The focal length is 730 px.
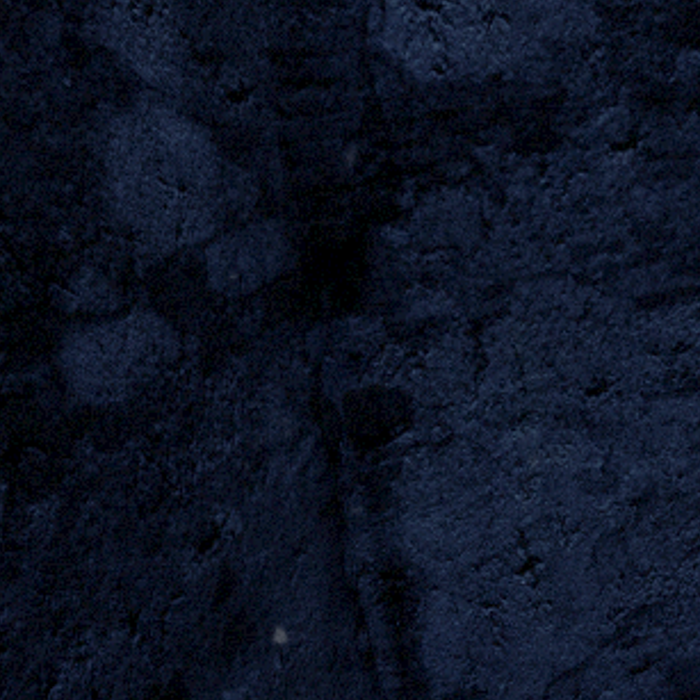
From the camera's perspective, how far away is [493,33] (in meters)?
2.03

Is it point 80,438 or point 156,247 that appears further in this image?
point 156,247

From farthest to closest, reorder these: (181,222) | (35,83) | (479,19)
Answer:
(479,19)
(181,222)
(35,83)

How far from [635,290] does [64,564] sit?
71.4 inches

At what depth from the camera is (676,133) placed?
2206mm

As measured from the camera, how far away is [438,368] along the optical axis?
7.08 feet

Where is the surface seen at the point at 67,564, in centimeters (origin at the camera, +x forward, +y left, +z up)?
(115, 46, -35)

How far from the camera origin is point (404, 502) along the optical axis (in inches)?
87.0

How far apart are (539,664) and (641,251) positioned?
141 centimetres

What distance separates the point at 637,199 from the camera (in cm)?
221

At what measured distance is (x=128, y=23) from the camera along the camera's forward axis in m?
1.40

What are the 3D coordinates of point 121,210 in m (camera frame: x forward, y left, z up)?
(1.34, 0.41, 0.24)

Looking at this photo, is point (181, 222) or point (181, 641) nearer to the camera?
point (181, 641)

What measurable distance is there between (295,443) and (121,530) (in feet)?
2.13

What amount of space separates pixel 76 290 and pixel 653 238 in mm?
1723

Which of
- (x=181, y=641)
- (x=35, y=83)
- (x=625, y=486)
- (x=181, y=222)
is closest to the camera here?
(x=35, y=83)

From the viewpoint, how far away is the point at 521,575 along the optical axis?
2.36m

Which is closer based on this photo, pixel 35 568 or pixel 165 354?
pixel 35 568

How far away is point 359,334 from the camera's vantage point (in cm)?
208

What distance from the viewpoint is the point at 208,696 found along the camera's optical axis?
148cm

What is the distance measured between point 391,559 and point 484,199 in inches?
43.7

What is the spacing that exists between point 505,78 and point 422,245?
0.49 m

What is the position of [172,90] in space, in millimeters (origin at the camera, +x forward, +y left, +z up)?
(1501, 355, 507)
